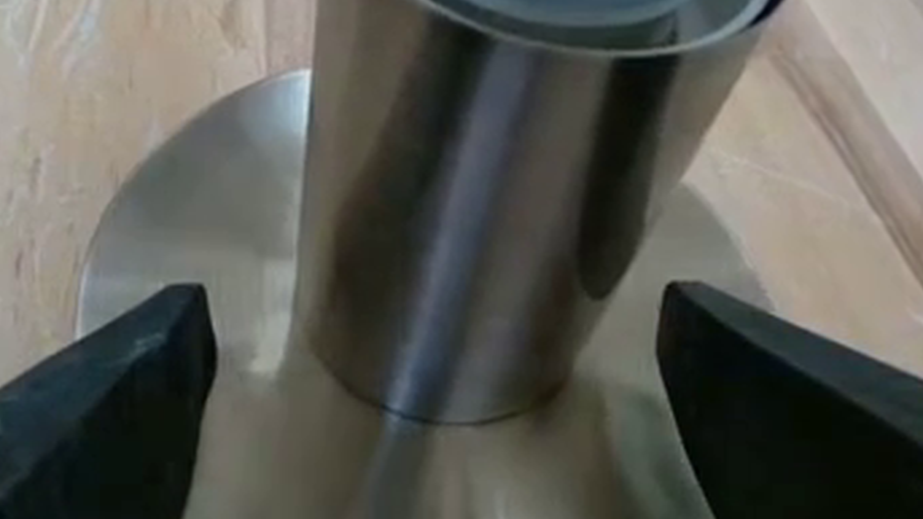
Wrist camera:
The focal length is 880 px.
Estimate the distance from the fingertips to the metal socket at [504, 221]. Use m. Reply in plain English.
The metal socket at [504, 221] lies roughly 0.024 m from the fingertips.
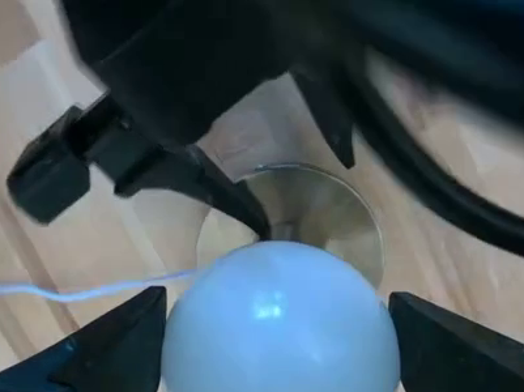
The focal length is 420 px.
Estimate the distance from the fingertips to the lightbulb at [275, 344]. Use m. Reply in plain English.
The lightbulb at [275, 344] lies roughly 0.022 m from the fingertips.
